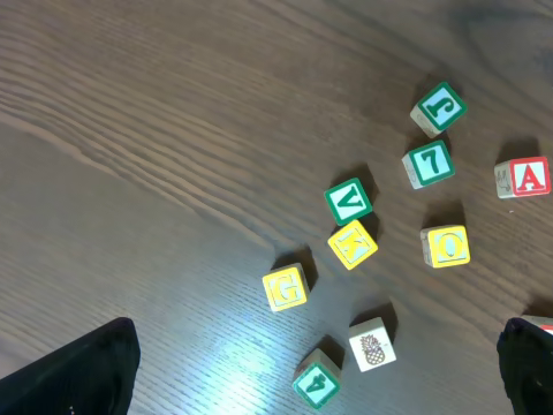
<question>Tell me the horizontal and vertical moves to align the end effector with the pineapple block at (370, 340).</question>
<answer>4.4 cm right, 15.3 cm down</answer>
<question>In the photo, does the yellow cube at (354, 247) appear to the left of the hand?</question>
<answer>no</answer>
<question>With 40 cm more along my pointing direction, would I still be short of the yellow cube at (354, 247)?</question>
<answer>no</answer>
